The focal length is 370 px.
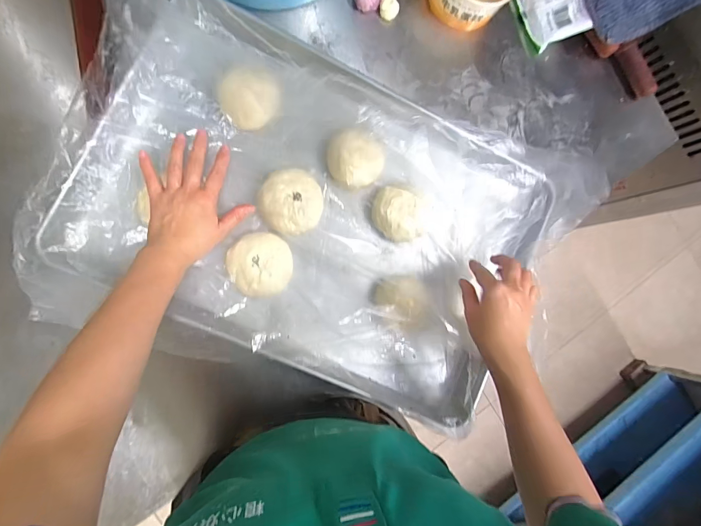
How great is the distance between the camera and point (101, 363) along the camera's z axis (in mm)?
324

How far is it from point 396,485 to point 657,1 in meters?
0.772

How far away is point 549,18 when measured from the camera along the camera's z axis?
604 mm

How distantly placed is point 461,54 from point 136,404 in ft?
2.329

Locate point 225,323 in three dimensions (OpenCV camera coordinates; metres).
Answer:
(-0.161, 0.078, 0.468)

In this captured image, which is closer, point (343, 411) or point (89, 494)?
point (89, 494)

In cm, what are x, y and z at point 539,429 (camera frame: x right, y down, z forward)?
(20.5, 18.1, 39.6)

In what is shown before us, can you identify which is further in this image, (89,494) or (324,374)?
(324,374)

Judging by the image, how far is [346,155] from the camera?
505 mm

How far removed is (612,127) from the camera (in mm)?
639

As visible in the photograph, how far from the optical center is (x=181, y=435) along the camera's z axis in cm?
49.6

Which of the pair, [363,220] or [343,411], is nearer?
[343,411]

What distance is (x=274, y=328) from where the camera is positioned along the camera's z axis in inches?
20.03

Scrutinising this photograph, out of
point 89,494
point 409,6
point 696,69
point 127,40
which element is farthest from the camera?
point 696,69

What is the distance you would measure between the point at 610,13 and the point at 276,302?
69.4cm

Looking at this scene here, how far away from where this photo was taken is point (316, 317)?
52.4cm

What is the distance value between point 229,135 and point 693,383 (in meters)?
1.829

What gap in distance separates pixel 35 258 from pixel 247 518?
0.403m

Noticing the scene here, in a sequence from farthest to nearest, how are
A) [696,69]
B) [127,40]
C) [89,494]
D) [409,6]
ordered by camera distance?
[696,69] > [409,6] > [127,40] > [89,494]

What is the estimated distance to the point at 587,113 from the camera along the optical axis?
0.632m

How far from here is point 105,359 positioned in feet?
1.071

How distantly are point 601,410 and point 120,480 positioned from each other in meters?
1.830

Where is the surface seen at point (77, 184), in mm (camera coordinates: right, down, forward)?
(-328, -94, 439)
